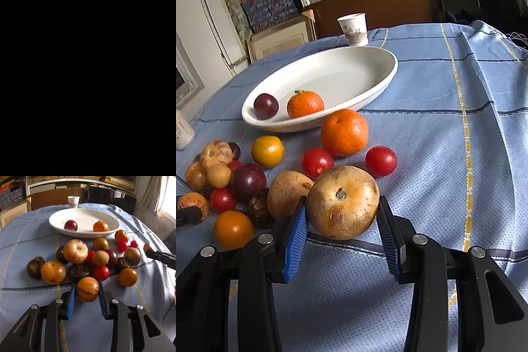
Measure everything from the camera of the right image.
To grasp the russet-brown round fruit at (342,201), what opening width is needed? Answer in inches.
My estimate is 1.6in.

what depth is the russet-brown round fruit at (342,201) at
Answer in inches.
It's about 4.1in away.

